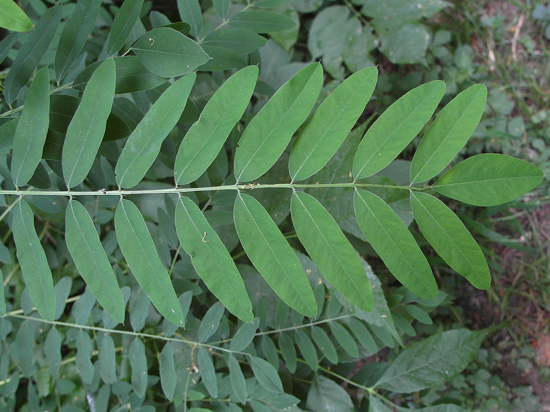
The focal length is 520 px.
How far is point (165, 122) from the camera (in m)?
0.172
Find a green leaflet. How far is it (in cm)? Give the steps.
Position in the image: (89, 125)
Endpoints: (67, 186), (110, 59)
Size in pixels = √((110 − 67)² + (186 − 59)²) = 134 px
Actual size ≈ 4.4 cm
Distance = focal length × actual size / size in pixels = 520 × 4.4 / 134 = 17.1 cm
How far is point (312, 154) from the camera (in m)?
0.176
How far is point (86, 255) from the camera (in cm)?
17.7
